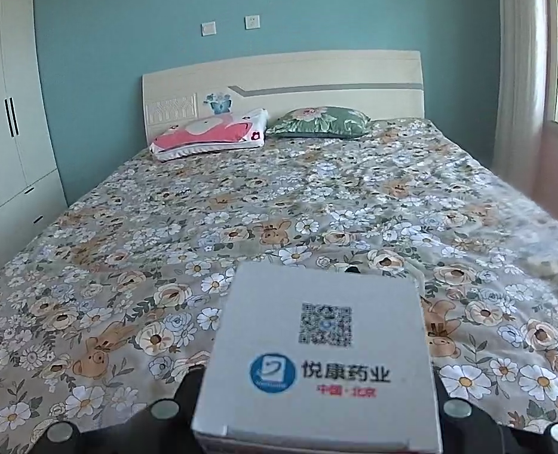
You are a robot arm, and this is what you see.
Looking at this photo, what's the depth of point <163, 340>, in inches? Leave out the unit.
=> 24.8
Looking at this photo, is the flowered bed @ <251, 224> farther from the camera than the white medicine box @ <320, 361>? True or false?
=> true
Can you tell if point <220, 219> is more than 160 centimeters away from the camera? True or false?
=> false
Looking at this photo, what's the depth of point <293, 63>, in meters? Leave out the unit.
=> 2.113
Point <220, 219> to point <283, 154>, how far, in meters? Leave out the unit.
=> 0.730
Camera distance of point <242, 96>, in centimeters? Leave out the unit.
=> 219.4
